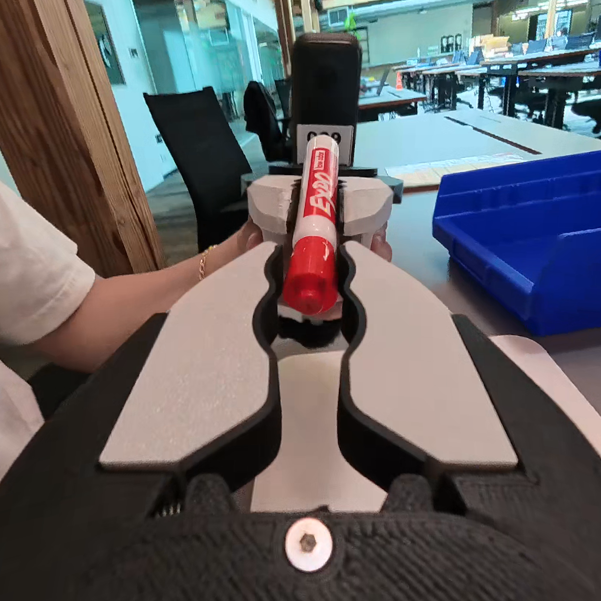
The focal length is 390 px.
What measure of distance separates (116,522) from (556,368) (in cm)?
33.9

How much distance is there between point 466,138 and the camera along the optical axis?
3.676ft

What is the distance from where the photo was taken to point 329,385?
0.331 meters

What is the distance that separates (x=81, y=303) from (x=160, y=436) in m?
0.372

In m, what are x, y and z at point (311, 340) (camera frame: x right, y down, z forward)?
(0.008, 0.026, 0.282)

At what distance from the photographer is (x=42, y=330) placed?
378mm

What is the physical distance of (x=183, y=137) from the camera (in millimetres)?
1309

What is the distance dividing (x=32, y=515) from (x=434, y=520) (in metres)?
0.056

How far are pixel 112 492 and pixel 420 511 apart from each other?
1.79 inches

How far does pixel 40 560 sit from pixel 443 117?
1.846 meters

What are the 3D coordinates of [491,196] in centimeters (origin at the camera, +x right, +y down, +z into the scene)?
(23.8, -13.2, 47.4)

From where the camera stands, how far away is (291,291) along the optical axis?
13.1cm

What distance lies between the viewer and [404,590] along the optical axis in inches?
1.92

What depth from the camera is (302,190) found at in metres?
0.168

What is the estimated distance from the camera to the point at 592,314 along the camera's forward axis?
13.08 inches

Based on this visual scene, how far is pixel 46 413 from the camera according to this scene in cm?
43.2

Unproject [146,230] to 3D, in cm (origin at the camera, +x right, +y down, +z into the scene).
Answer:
(-36.0, -17.4, 93.2)
